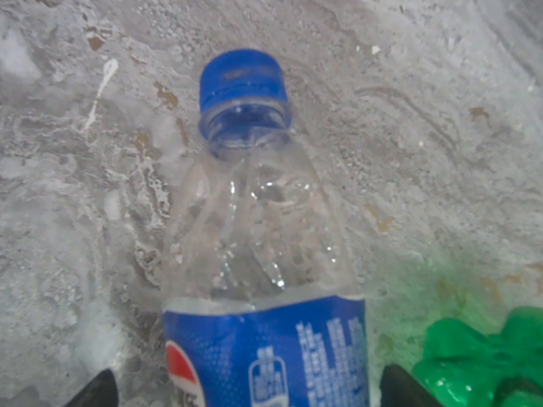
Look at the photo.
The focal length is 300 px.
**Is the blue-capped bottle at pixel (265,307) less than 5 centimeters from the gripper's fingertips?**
yes

